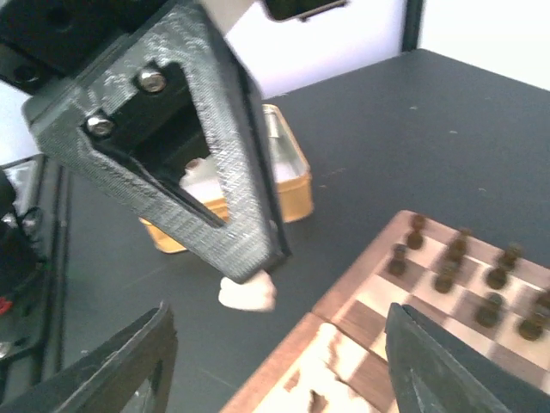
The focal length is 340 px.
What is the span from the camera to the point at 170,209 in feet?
0.324

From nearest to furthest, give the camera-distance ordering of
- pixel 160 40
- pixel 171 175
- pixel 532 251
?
1. pixel 160 40
2. pixel 171 175
3. pixel 532 251

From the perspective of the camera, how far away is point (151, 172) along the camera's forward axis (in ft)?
0.407

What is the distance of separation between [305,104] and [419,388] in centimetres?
55.2

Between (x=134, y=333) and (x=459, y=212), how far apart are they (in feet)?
1.170

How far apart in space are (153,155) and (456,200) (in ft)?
1.113

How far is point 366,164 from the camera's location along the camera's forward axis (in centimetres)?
43.2

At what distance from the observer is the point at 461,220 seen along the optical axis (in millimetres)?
340

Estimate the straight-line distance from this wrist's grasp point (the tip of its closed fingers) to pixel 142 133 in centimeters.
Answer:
7.5

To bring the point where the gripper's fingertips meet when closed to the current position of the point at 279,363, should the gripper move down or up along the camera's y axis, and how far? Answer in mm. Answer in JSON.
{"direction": "down", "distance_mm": 77}

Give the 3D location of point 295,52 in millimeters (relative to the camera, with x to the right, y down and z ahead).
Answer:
(47, -310, 670)

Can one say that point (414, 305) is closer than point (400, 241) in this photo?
Yes

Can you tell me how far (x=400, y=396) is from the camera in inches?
3.32

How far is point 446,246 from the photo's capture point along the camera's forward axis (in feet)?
0.952

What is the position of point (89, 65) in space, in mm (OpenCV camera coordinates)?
(-55, -43, 101)

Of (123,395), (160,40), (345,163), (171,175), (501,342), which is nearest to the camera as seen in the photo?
(123,395)

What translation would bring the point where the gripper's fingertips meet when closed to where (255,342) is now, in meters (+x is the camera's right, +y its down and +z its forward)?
(-0.016, 0.079, 0.183)

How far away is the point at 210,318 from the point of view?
30.1cm

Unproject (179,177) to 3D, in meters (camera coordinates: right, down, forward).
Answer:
(-0.038, -0.012, 0.139)

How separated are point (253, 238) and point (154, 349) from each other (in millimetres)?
37

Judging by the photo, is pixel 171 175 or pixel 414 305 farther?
pixel 414 305

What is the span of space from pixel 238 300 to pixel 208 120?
0.052 meters

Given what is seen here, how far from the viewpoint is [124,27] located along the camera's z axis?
100 millimetres

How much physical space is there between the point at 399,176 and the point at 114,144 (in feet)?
1.186

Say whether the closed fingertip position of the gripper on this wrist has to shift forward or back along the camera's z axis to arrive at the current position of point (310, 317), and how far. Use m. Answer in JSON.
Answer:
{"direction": "forward", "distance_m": 0.165}

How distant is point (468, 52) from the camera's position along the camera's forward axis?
0.638 metres

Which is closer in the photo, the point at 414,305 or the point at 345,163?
the point at 414,305
